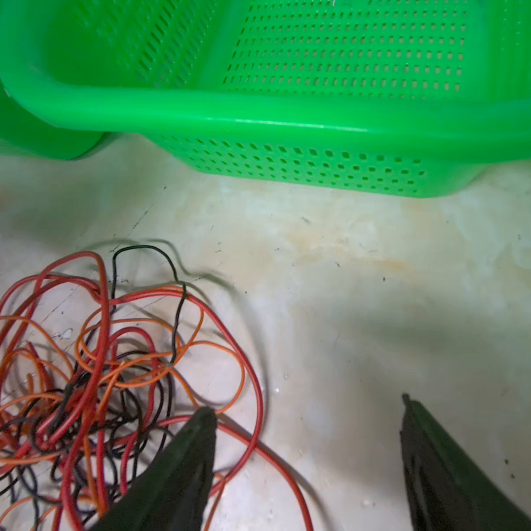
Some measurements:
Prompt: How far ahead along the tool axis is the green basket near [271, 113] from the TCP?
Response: 3.7 cm

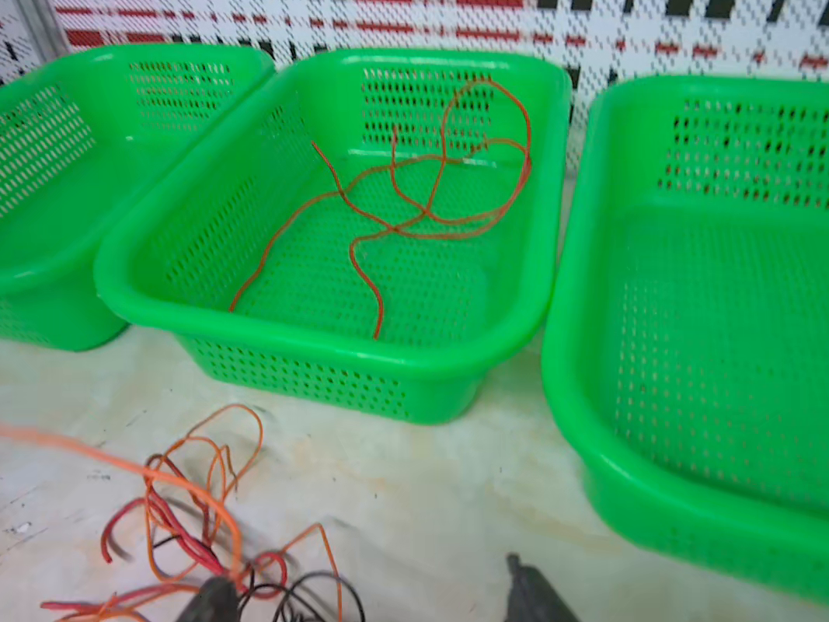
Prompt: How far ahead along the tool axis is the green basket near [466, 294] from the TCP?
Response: 30.0 cm

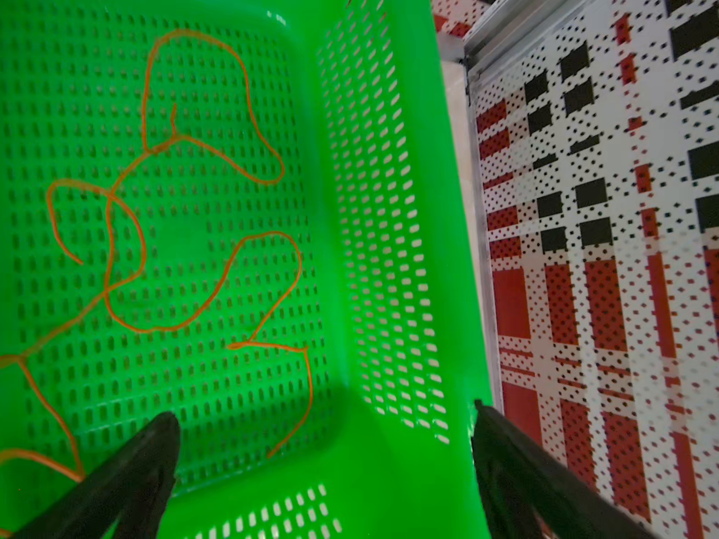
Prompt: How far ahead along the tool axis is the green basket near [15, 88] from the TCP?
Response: 13.1 cm

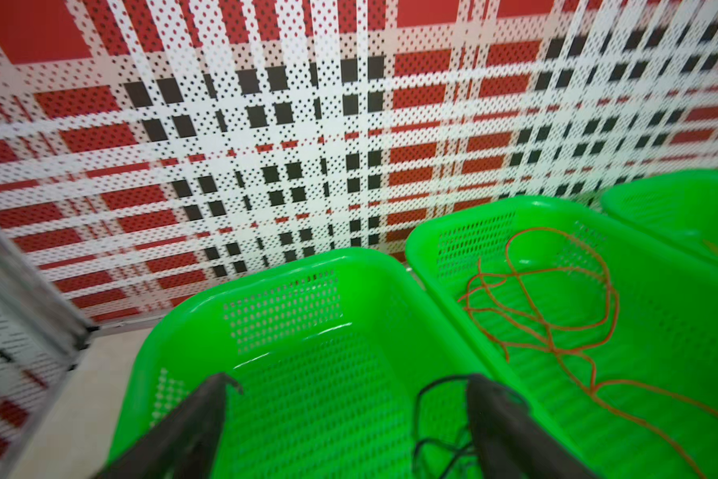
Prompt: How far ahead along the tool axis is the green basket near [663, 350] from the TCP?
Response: 14.6 cm

